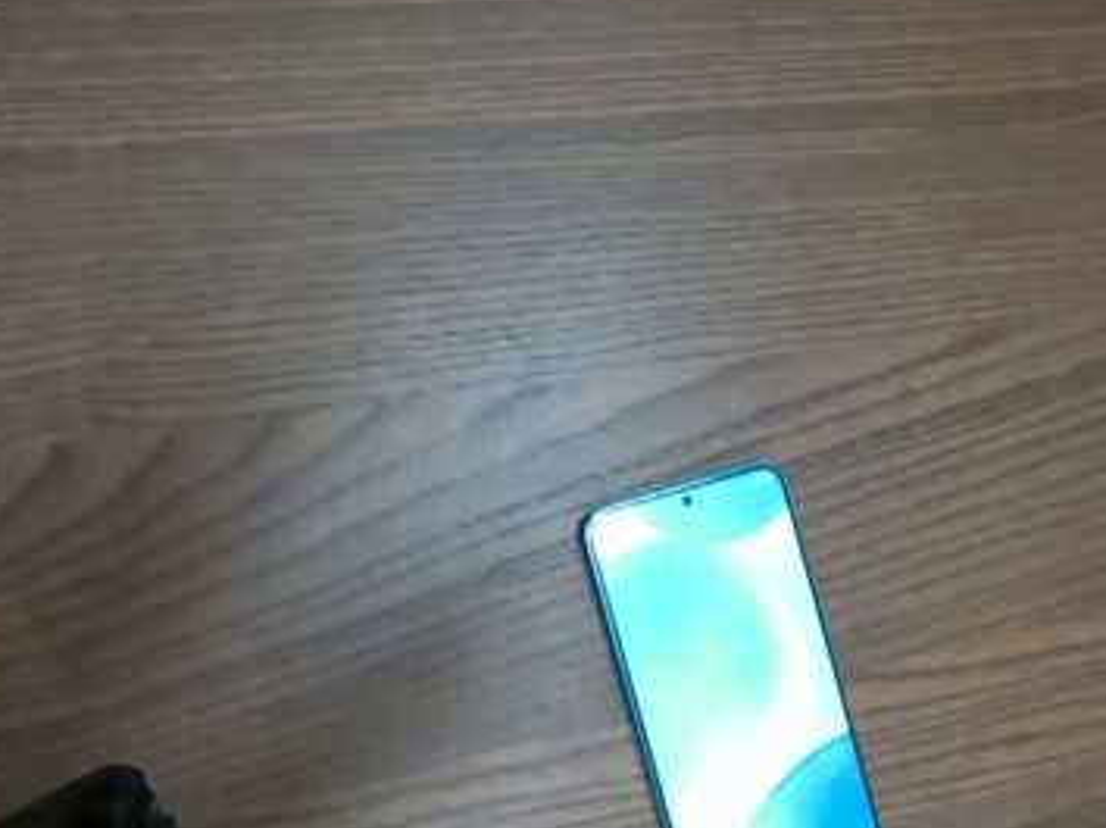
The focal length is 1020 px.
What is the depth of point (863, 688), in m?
0.376
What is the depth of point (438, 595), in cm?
33.4
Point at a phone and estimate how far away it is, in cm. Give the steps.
Pixel: (695, 548)
Edge pixels: (638, 737), (839, 681)
Size in pixels = sqrt((839 - 638)^2 + (737 - 681)^2) = 209 px
Real size: about 7.5 cm
Distance from the camera = focal length * real size / size in pixels = 1020 * 7.5 / 209 = 36.6 cm
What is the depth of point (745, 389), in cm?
37.1
